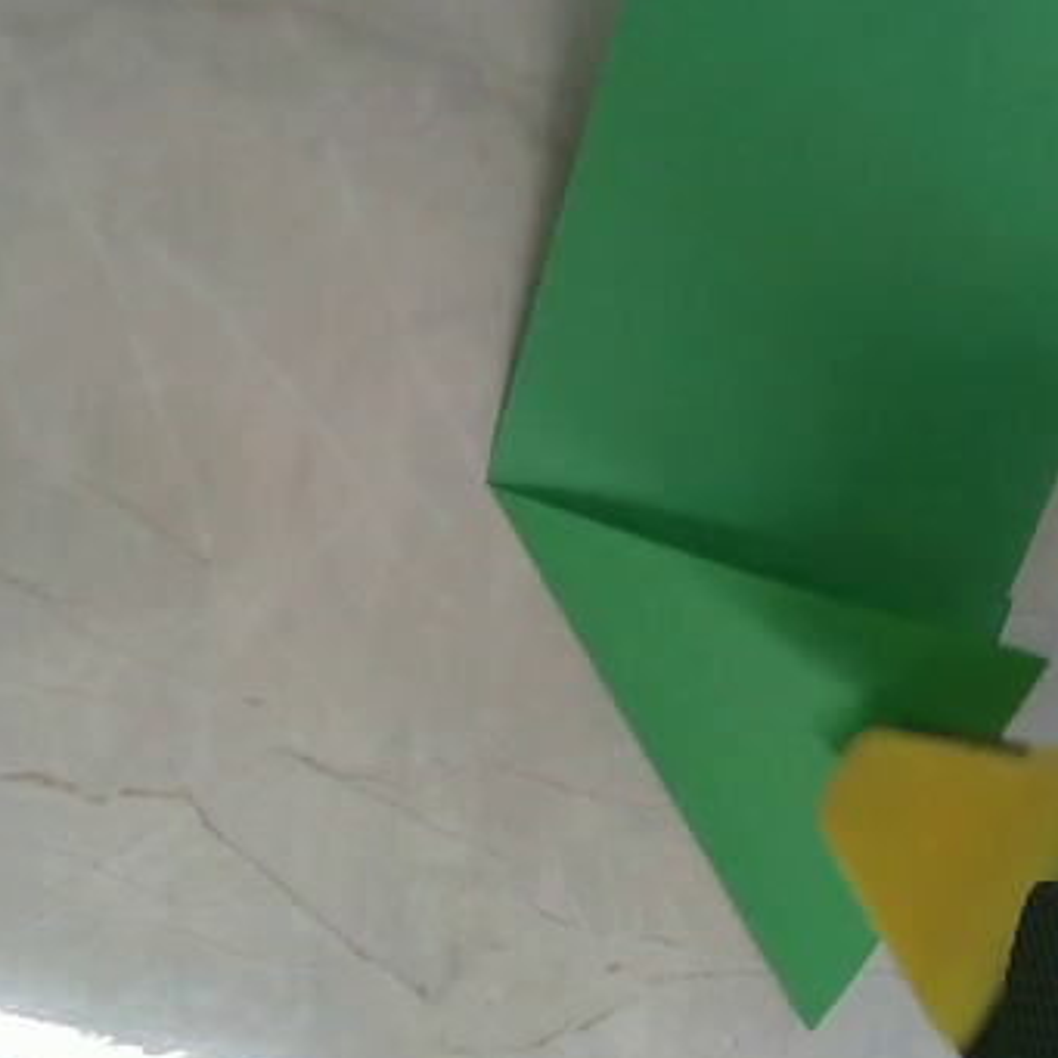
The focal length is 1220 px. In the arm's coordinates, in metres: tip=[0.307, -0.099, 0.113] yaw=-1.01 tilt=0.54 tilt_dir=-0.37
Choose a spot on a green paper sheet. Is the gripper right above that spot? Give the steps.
Green paper sheet: pixel (882, 165)
Where the gripper would land: (121, 644)
Error right in the picture ≈ 0.116 m
Error up in the picture ≈ 0.070 m
Picture right, in the arm's axes = (cos(yaw), sin(yaw)) = (cos(-1.01), sin(-1.01)) = (0.532, -0.847)
Picture up, in the arm's axes = (-sin(yaw), cos(yaw)) = (0.847, 0.532)
Move = error right * picture right + error up * picture up = 0.116 * (0.532, -0.847) + 0.070 * (0.847, 0.532) = (0.121, -0.061) m
New position = tip + move = (0.307, -0.099) + (0.121, -0.061) = (0.428, -0.160) m
Distance to move = sqrt(0.121^2 + (-0.061)^2) = 0.136 m
Lined up (within 0.02 m)? 0.136 >= 0.02, so no
